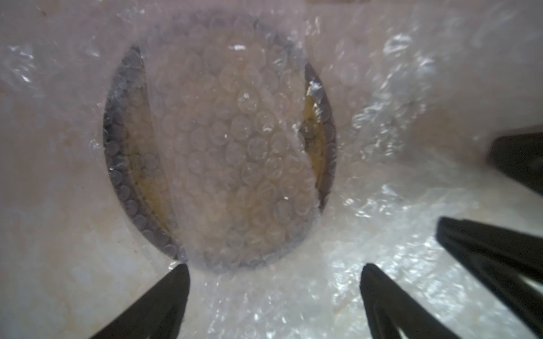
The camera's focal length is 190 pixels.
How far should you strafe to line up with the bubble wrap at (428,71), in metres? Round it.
Right by 0.09 m.
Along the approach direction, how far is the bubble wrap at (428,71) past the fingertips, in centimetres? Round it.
5 cm.
